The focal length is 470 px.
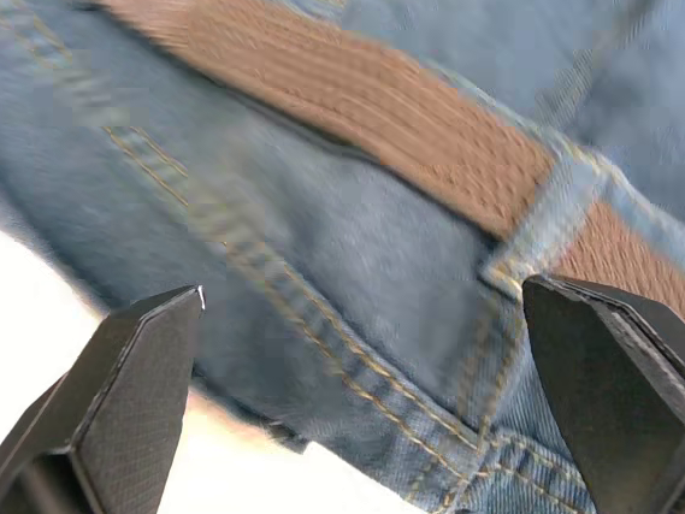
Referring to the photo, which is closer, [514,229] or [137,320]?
[137,320]

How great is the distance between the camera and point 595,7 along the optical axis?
150 millimetres

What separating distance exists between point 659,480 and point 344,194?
8.7cm

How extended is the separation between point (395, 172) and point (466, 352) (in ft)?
0.161

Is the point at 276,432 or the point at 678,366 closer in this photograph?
the point at 678,366

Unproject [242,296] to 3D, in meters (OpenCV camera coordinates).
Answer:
(-0.026, 0.010, 0.121)

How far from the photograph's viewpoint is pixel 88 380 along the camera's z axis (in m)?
0.063

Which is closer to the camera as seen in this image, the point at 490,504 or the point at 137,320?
the point at 137,320

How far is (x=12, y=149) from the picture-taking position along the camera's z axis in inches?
5.43

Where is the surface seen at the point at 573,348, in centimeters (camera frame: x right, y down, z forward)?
(3.9, 1.5, 7.9)

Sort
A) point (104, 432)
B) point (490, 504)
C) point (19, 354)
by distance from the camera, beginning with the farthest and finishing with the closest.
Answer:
point (19, 354)
point (490, 504)
point (104, 432)

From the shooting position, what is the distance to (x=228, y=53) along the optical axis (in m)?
0.149

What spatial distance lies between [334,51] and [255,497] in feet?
0.416

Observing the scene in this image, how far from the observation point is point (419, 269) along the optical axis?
0.379 feet

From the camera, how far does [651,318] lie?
0.230 ft

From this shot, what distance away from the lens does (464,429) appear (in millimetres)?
112

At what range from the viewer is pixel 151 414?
0.075 metres

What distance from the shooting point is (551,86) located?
13.8cm

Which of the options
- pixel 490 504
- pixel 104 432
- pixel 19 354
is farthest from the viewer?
pixel 19 354

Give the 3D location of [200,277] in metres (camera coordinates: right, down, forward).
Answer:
(-0.038, 0.005, 0.125)

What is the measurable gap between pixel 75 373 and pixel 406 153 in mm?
92

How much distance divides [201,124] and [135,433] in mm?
98

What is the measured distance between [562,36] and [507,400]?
11.4 cm
